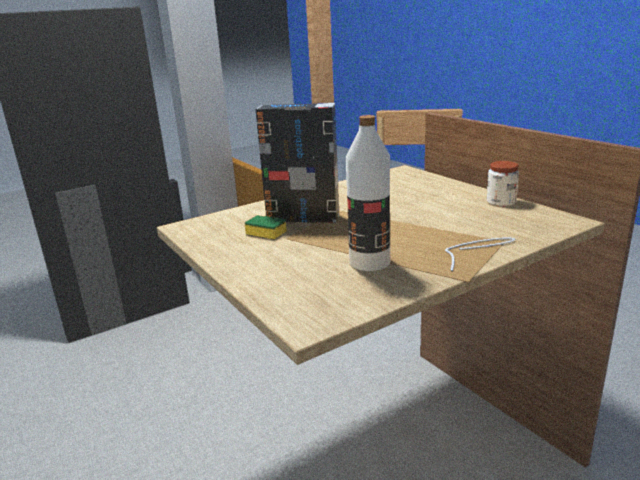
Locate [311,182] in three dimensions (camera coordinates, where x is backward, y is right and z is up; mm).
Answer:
(-1362, -21, 144)

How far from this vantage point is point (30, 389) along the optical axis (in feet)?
7.158

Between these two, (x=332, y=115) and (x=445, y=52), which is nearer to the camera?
(x=332, y=115)

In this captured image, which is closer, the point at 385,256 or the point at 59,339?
the point at 385,256

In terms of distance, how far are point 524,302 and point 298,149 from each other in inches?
35.23

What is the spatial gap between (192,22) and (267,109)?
1.334 m

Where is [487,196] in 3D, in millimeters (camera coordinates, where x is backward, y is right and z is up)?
(-1469, 452, 117)

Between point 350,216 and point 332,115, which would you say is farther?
point 332,115

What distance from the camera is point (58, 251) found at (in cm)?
232.9

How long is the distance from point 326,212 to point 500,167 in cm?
46.6

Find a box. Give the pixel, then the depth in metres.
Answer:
[299,161], 1.346 metres

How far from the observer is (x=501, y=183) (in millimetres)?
1416

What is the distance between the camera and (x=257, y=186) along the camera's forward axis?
100.57 inches

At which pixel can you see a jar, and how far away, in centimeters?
(503, 183), 141.4 centimeters

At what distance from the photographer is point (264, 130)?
1328 mm

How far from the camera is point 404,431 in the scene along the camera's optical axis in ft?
6.101

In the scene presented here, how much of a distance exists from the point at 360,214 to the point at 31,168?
1661 millimetres

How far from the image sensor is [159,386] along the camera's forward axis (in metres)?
2.156

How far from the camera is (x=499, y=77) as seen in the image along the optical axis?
390.5 centimetres
